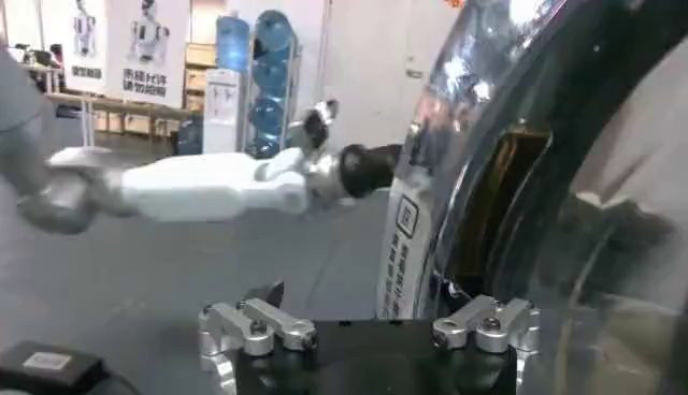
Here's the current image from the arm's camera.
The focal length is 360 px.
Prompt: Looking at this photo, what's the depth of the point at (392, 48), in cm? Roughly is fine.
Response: about 309 cm

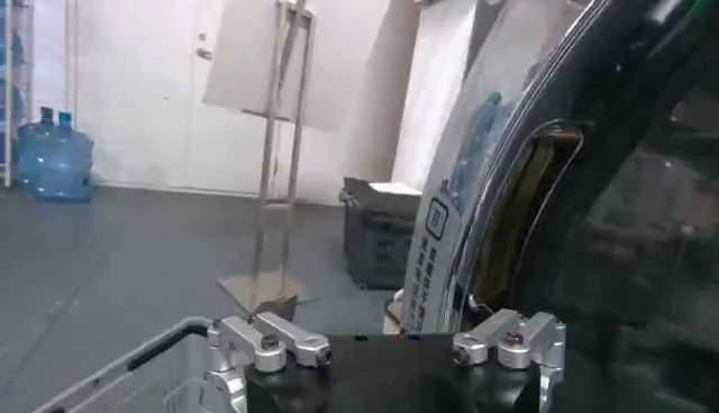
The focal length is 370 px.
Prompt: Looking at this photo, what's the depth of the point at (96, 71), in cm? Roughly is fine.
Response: about 249 cm

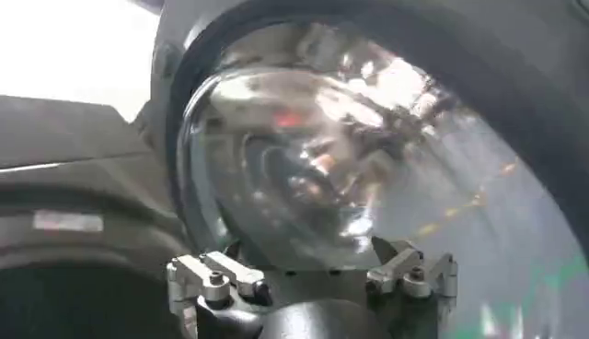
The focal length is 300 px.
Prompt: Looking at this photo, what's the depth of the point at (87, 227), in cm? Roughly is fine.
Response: about 40 cm

